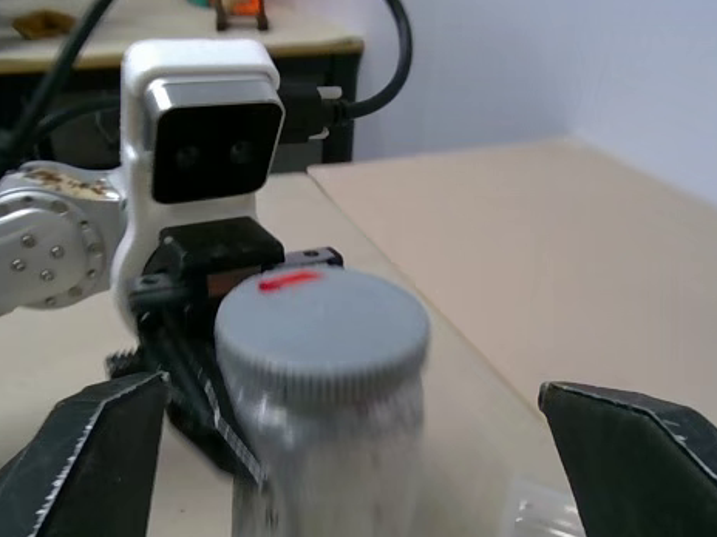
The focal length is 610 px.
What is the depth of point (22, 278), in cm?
25.6
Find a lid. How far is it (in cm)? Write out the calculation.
Location: (311, 332)
Edges: (215, 334), (428, 334)
Size in pixels = 428 − 215 = 213 px
True size ≈ 4.8 cm
Depth = focal length × true size ÷ size in pixels = 610 × 4.8 ÷ 213 = 13.7 cm
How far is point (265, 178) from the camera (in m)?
0.210
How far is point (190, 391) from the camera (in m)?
0.168
